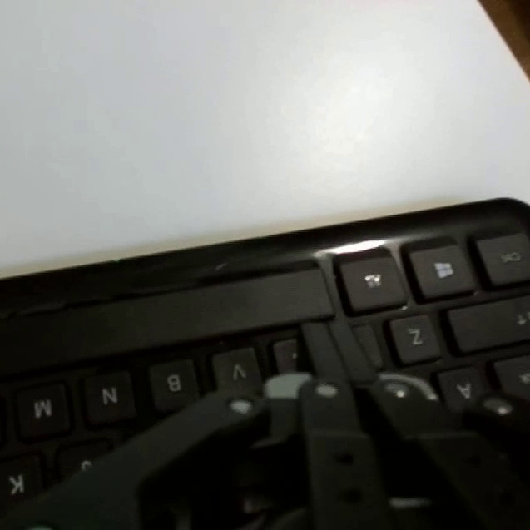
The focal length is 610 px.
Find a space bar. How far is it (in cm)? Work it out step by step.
Location: (34, 342)
Endpoints: (141, 298), (149, 348)
Size in the image = √((149 − 141)² + (348 − 298)²) = 51 px
Physical size ≈ 1.6 cm
Distance = focal length × physical size / size in the image = 610 × 1.6 / 51 = 19.1 cm
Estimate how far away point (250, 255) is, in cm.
19.7
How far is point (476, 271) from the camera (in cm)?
20.0
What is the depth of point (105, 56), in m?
0.228
